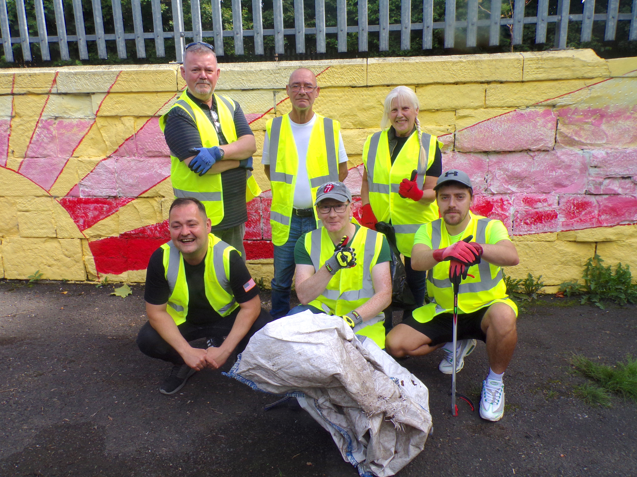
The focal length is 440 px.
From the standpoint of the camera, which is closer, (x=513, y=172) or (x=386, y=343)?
(x=386, y=343)

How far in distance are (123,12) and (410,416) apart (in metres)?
9.23

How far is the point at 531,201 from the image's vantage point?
13.8 ft

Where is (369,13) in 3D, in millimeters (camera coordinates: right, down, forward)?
(925, -4091, 8027)

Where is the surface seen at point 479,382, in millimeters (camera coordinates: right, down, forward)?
(1055, 942, 2888)

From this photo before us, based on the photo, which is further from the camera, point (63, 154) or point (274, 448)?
point (63, 154)

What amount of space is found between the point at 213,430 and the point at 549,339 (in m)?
2.61

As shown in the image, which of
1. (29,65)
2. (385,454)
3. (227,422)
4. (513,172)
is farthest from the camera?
(29,65)

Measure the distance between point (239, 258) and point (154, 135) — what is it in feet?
7.70

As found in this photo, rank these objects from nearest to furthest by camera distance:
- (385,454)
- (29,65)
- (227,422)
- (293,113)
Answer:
(385,454) → (227,422) → (293,113) → (29,65)

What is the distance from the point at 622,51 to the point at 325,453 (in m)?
5.37

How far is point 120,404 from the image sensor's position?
8.99ft

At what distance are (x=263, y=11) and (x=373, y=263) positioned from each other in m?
7.61

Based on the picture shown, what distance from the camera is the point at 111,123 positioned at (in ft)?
14.6

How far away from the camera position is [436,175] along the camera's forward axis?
123 inches

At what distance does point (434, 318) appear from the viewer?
111 inches

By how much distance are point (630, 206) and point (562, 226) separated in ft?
2.04

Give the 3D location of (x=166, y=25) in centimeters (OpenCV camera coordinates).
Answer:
(-294, -413, 858)

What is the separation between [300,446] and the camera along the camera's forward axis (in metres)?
2.32

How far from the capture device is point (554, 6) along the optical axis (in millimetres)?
6705

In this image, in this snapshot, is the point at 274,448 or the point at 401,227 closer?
the point at 274,448

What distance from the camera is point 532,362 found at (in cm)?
313

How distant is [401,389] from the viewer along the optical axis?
6.81ft
